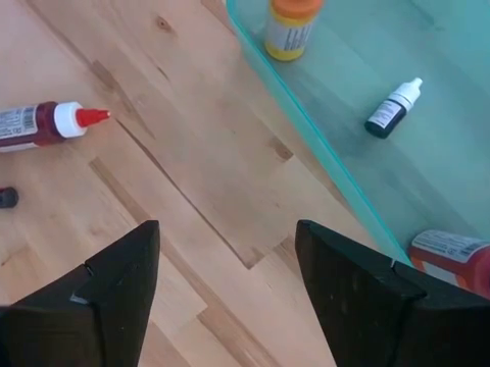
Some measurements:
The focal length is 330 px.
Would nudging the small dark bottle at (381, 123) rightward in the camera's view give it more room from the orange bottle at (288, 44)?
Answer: Yes
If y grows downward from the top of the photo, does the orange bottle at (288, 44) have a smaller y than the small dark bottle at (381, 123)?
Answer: Yes
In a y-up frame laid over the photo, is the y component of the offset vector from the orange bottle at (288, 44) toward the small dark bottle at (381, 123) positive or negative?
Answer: Negative
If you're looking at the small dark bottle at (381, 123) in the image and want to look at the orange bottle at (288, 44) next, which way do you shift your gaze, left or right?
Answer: Left
